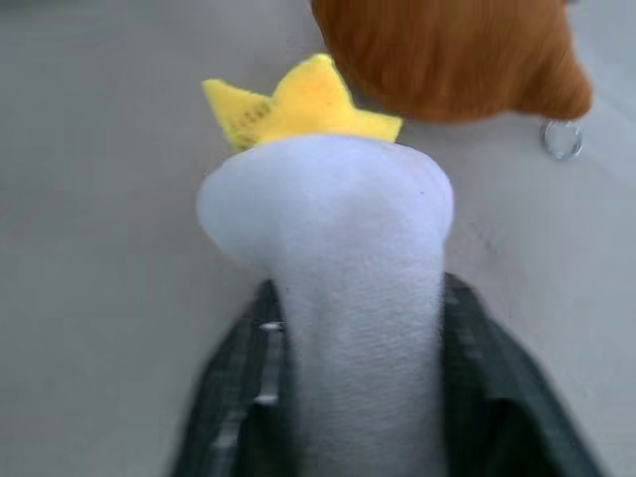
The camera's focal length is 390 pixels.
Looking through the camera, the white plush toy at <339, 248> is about 0.07 meters away.
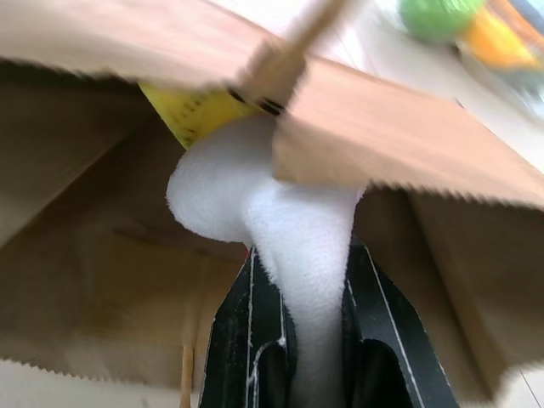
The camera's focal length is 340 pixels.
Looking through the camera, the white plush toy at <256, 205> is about 0.07 meters away.
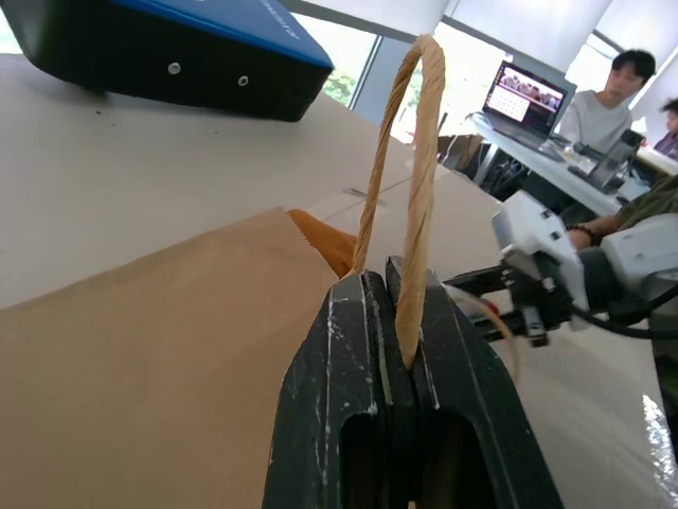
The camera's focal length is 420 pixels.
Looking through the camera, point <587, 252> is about 0.29 meters away.
